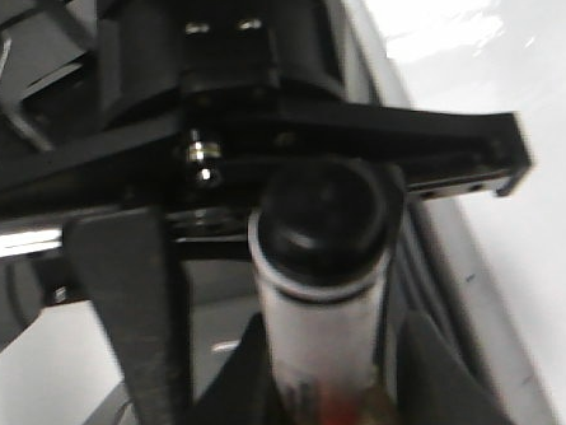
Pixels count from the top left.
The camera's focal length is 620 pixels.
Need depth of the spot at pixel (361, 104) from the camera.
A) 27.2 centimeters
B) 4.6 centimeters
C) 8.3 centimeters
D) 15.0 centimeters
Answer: D) 15.0 centimeters
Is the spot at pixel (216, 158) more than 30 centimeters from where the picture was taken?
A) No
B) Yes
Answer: A) No
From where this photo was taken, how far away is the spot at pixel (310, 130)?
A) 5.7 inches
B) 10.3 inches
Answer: A) 5.7 inches
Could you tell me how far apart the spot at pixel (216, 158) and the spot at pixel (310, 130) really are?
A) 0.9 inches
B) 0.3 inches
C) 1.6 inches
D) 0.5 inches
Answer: A) 0.9 inches
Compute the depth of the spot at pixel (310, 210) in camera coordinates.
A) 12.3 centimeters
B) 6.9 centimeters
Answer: B) 6.9 centimeters
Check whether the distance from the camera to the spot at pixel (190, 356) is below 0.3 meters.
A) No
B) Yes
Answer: B) Yes
